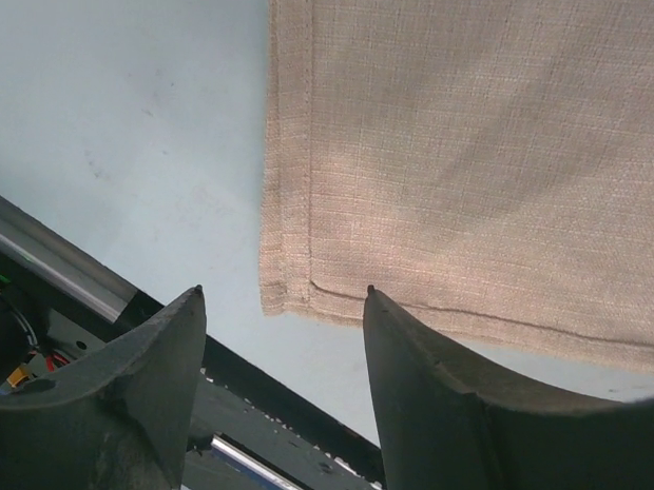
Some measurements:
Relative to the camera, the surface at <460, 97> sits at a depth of 13.9 centimeters.
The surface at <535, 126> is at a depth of 14.1 centimeters.
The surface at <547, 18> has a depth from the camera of 12.4 centimeters.
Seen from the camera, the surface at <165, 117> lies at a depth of 15.8 centimeters.
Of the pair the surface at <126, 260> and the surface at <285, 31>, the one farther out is the surface at <126, 260>.
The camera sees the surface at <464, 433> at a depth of 6.9 centimeters.
